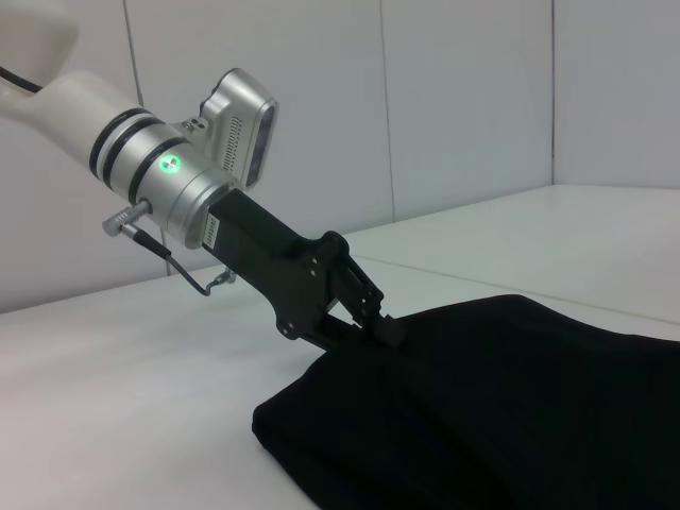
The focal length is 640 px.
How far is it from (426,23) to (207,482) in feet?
2.84

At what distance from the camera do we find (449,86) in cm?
108.3

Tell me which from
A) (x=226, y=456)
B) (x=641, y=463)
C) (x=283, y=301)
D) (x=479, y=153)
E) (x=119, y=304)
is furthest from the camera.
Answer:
(x=479, y=153)

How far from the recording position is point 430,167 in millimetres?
1094

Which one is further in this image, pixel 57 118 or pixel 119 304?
pixel 119 304

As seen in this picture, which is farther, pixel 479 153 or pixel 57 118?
pixel 479 153

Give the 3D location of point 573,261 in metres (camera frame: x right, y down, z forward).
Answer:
(0.252, 0.006, 0.719)

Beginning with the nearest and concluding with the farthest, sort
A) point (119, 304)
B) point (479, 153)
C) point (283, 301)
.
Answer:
point (283, 301), point (119, 304), point (479, 153)

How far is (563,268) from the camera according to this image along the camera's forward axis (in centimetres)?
69.7

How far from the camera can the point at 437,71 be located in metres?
1.06

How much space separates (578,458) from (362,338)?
16.9 centimetres

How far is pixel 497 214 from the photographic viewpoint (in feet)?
3.42

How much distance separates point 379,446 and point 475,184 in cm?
86.3

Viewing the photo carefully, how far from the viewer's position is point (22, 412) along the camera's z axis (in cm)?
45.7

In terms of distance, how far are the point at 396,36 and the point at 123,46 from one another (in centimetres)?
42.4

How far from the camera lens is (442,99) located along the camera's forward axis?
1.08m

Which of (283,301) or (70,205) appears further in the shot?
(70,205)

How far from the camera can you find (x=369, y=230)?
1009 millimetres

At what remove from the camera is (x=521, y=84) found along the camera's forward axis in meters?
1.18

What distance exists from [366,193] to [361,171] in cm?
3.7

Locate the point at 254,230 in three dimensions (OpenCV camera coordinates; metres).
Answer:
(-0.061, -0.018, 0.427)

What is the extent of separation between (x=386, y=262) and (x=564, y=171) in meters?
0.61

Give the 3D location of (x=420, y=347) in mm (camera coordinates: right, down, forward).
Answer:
(54, 67, 470)
